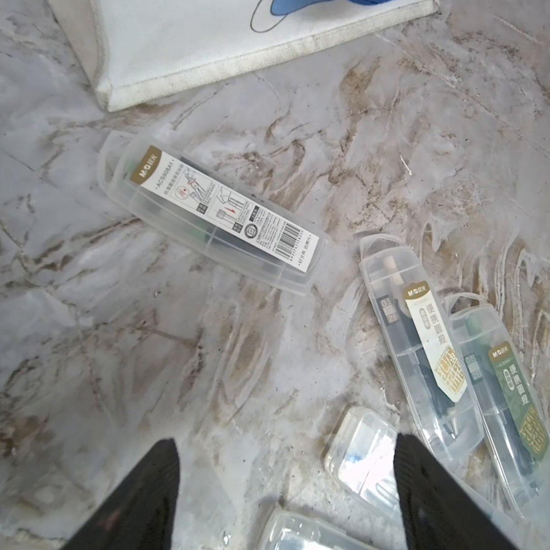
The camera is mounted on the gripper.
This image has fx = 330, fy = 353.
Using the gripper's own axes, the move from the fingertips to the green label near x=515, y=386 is 15.2 cm right, 8.3 cm down and 10.4 cm forward.
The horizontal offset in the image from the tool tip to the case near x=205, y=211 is 4.9 cm left.
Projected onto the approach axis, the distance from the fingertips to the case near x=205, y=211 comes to 12.1 cm.
